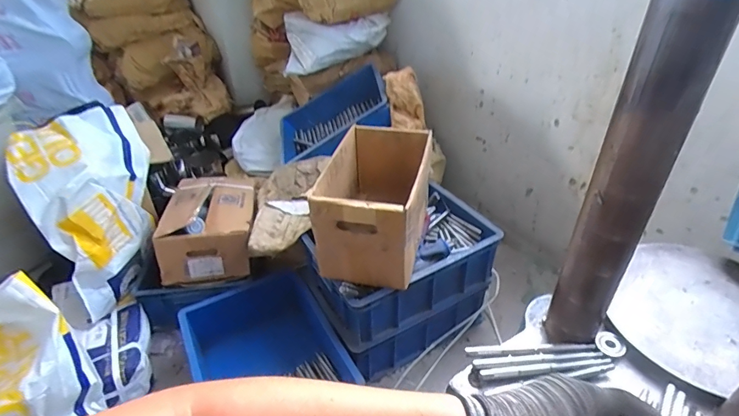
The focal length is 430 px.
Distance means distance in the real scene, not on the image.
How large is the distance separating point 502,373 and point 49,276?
1.396 m

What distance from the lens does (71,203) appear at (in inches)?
39.22

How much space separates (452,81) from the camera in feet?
4.602

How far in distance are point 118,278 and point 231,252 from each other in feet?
0.922

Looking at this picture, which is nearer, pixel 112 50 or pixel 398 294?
pixel 398 294

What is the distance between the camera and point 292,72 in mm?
1461

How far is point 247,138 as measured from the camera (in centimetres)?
159.9

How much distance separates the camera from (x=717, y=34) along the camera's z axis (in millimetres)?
334

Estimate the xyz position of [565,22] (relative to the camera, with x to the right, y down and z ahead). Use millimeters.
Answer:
(473, -448, 1038)

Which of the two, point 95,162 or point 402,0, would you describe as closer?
point 95,162

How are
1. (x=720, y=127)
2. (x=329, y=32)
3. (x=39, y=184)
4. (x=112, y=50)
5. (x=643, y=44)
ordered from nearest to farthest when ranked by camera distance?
(x=643, y=44)
(x=720, y=127)
(x=39, y=184)
(x=329, y=32)
(x=112, y=50)

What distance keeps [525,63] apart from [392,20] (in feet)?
1.859

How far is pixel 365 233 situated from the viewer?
2.592ft

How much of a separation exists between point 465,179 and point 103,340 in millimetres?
1174

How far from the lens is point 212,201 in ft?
3.834

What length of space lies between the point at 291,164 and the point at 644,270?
96.5 cm

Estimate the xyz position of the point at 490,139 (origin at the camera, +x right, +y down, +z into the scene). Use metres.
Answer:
(0.389, -0.220, 1.379)

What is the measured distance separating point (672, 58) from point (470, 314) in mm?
808

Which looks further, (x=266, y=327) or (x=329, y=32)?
(x=329, y=32)

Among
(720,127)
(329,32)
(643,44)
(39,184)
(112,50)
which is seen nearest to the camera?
(643,44)

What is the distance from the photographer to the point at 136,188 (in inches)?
42.51

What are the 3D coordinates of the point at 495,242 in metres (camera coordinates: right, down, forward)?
(0.284, 0.078, 0.967)

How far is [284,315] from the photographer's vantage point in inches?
43.17
